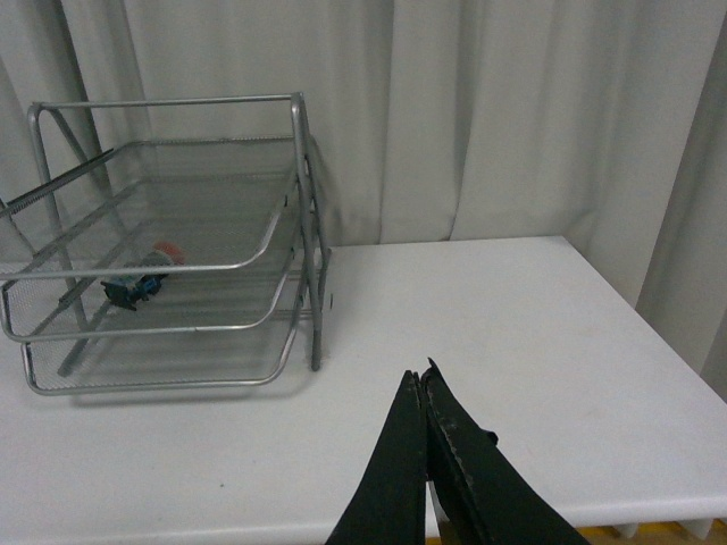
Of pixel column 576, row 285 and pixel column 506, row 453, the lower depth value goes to pixel column 506, row 453.
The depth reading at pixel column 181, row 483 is 14.9 in.
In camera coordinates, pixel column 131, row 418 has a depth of 17.3 in.
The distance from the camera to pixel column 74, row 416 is 17.5 in.
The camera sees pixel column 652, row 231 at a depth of 25.6 in.
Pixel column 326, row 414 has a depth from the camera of 17.1 in.
